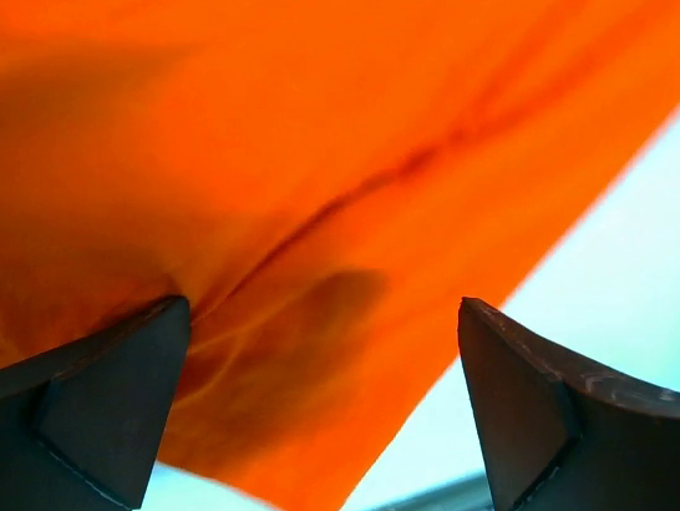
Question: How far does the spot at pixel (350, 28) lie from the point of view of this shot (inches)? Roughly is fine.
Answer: It's about 5 in away.

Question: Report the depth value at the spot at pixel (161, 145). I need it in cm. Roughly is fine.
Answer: 13 cm from the camera.

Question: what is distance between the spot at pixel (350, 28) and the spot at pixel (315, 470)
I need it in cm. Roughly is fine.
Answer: ~17 cm

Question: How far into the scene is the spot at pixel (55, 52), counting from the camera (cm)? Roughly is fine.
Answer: Close to 11 cm.

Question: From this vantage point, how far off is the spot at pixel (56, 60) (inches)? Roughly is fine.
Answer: 4 in, roughly.

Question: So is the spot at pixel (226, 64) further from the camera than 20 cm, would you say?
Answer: No.

